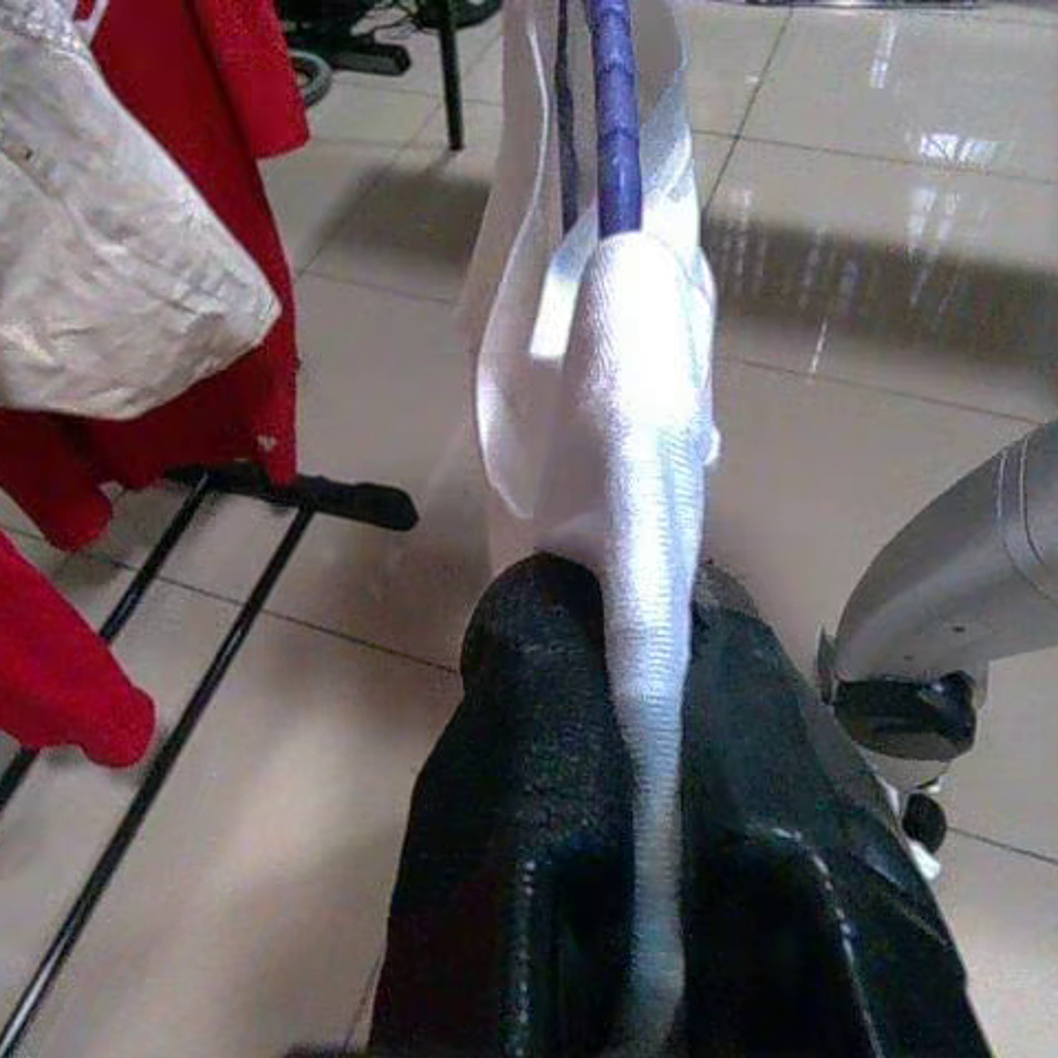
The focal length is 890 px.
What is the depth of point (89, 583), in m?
0.969
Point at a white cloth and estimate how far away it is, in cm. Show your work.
Location: (104, 292)
Endpoints: (73, 411), (92, 57)
Size in the image = sqrt((92 - 73)**2 + (411 - 57)**2) = 355 px
Physical size ~ 23.1 cm
Depth = focal length * physical size / size in the image = 890 * 23.1 / 355 = 57.9 cm
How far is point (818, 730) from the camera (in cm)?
6.4
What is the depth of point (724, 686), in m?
0.065
